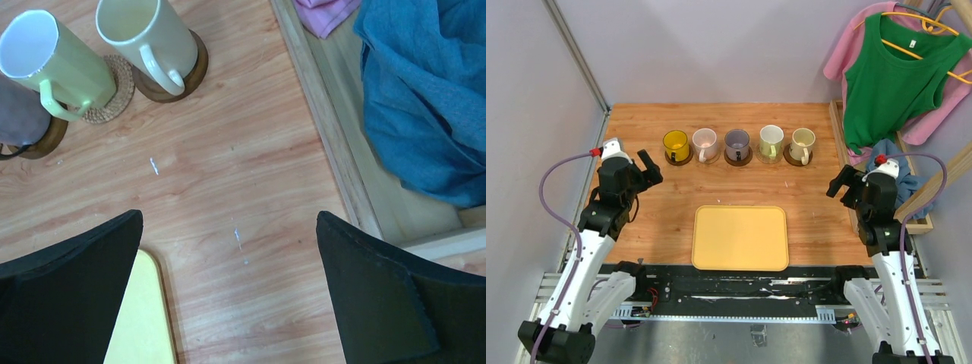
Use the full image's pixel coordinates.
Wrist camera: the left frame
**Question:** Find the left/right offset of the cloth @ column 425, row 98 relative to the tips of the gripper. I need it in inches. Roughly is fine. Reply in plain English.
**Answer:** The lateral move that lines the hand up with the cloth @ column 425, row 98 is 5in right.

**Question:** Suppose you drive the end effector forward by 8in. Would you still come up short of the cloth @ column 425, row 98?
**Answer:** No

